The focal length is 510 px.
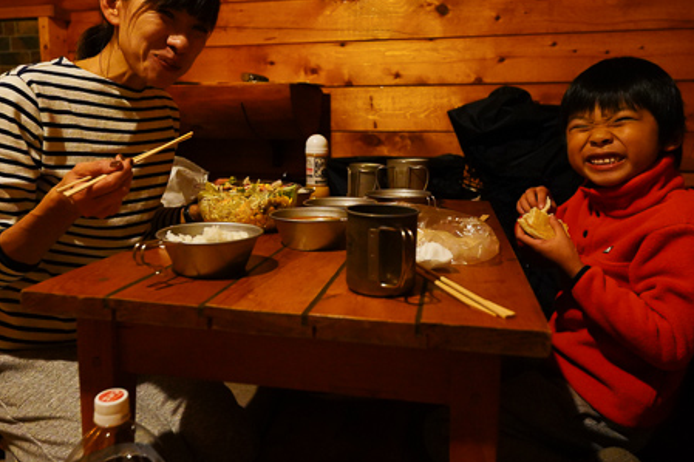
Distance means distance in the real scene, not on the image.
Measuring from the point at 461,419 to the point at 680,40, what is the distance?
219cm

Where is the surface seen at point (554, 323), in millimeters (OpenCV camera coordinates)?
(538, 234, 1369)

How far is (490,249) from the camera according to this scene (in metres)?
1.03

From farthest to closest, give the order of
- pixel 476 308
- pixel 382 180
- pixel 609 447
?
pixel 382 180
pixel 609 447
pixel 476 308

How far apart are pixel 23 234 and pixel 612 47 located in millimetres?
2339

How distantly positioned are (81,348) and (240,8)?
2.19 metres

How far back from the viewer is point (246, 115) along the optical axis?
225cm

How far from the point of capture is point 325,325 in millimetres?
693

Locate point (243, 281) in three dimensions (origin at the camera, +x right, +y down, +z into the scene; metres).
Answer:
(-0.17, 0.08, 0.86)

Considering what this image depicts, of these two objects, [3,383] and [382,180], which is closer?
[3,383]

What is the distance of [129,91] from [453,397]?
1.09m

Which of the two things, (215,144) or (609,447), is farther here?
(215,144)

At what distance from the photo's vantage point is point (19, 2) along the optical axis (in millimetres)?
2826

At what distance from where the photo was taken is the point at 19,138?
3.67ft

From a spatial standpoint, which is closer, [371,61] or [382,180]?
[382,180]

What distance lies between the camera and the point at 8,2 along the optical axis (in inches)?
112

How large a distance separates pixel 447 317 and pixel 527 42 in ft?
6.59

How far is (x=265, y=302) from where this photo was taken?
29.6 inches

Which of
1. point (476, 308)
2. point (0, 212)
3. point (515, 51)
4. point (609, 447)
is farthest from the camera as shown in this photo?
point (515, 51)

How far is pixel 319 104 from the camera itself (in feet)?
8.07

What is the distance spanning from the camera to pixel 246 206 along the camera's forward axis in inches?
48.2

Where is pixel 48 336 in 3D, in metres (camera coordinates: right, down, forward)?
(-0.71, 0.24, 1.25)

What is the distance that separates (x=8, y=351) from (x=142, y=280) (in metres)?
0.63
